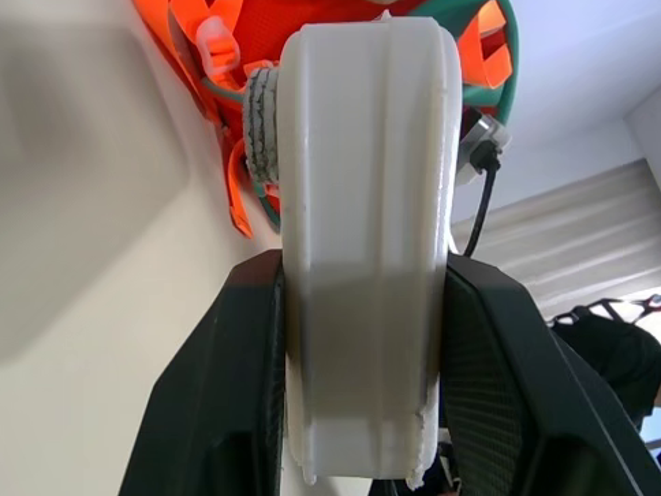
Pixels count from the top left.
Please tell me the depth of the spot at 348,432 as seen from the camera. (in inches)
3.9
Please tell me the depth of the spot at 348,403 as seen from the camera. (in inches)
3.7
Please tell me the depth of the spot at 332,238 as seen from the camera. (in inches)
3.3
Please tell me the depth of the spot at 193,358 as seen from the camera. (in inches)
2.7
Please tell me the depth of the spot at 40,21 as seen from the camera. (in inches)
9.1
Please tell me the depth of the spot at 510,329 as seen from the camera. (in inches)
2.7
